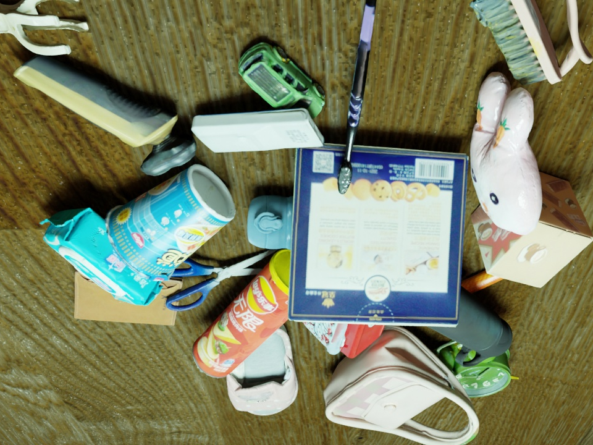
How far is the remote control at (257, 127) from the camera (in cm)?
55.0
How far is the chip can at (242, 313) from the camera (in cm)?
74.1
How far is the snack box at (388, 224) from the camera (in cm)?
59.5
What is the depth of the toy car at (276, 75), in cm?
53.1
